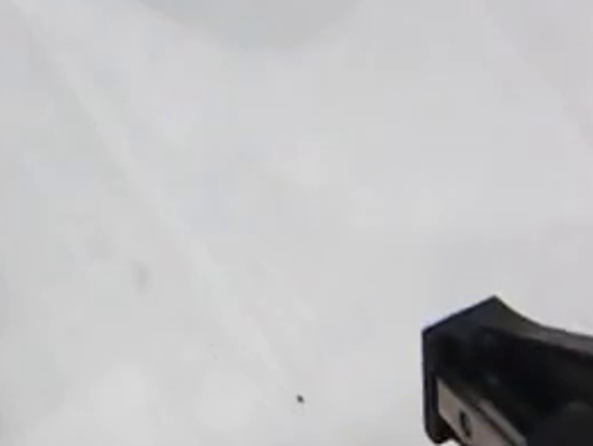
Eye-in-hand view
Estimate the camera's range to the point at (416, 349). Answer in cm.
~50.1 centimeters
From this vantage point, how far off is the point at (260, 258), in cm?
~48.7 centimeters
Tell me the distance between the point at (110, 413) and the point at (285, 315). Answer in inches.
~3.9 inches
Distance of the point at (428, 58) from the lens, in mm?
~649 millimeters
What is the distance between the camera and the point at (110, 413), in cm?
~40.5 centimeters
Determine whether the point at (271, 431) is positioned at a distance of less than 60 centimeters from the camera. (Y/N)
Y
